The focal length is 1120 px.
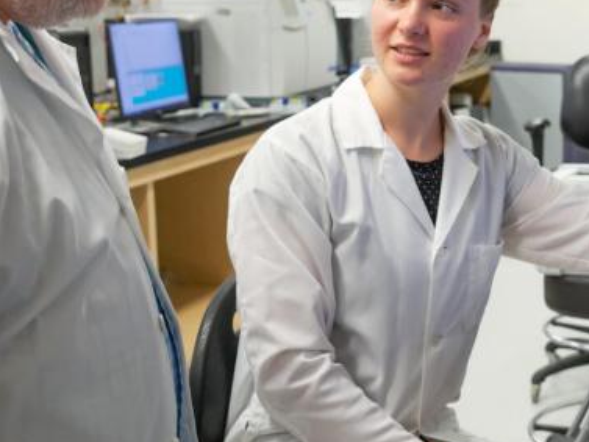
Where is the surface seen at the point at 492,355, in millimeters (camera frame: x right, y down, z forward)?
(683, 463, 3851)

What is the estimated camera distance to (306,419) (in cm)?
142

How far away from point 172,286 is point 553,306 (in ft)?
5.64

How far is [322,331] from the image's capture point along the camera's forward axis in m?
1.46

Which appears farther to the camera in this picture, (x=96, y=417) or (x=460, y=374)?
(x=460, y=374)

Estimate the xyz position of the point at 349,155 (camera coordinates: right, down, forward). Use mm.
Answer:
(76, -91, 1555)

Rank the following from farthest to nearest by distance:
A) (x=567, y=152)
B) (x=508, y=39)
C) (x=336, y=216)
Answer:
(x=508, y=39), (x=567, y=152), (x=336, y=216)

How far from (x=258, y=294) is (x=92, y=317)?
0.48 m

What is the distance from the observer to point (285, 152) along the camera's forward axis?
4.97 ft

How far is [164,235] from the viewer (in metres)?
4.35

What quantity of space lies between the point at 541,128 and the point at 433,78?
315 cm

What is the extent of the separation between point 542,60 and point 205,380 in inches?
263

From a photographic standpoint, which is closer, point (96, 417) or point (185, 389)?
point (96, 417)

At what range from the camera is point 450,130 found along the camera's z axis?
5.52ft

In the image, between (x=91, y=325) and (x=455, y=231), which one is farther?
(x=455, y=231)

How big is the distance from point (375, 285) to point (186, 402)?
1.20 ft

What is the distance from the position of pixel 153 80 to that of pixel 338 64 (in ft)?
5.03

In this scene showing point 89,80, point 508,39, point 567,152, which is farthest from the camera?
point 508,39

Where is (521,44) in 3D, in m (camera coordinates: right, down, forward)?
(1.61, -1.26, 7.86)

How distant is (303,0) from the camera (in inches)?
191

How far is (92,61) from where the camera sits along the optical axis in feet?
13.7

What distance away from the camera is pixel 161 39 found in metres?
4.18

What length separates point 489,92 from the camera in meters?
7.28
